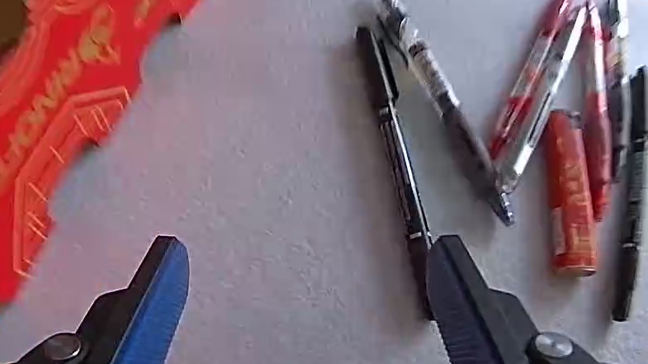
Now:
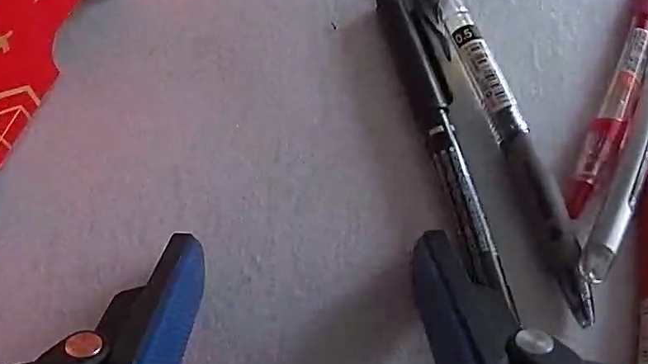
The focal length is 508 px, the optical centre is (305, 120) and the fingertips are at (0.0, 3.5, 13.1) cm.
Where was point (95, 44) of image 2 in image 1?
[163, 64]
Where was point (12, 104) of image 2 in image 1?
[115, 98]
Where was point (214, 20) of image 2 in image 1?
[241, 45]
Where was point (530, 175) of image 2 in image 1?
[462, 133]
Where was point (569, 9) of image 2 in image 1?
[495, 28]
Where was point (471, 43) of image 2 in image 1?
[421, 53]
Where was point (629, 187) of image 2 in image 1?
[528, 135]
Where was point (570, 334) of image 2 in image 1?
[498, 234]
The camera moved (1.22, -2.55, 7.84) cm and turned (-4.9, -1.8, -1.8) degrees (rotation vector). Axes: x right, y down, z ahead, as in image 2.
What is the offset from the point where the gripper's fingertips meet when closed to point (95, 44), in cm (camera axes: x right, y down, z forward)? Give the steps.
Match in image 1: (163, 64)
Lens distortion: too large to triangulate
Depth by eye ≈ 16.2 cm
Right of the camera ≈ -7.2 cm
Down from the camera ≈ -2.6 cm
From the fingertips = (right, down, depth) − fingertips = (-7.2, -2.6, 16.2) − (0.0, 3.5, 13.1) = (-7.2, -6.1, 3.1) cm
Between the fingers? no
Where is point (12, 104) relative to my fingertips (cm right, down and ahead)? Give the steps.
Match in image 1: (115, 98)
Lens distortion: too large to triangulate
Depth by eye ≈ 13.5 cm
Right of the camera ≈ -8.8 cm
Down from the camera ≈ -0.5 cm
From the fingertips = (right, down, depth) − fingertips = (-8.8, -0.5, 13.5) − (0.0, 3.5, 13.1) = (-8.8, -4.0, 0.4) cm
Between the fingers? no
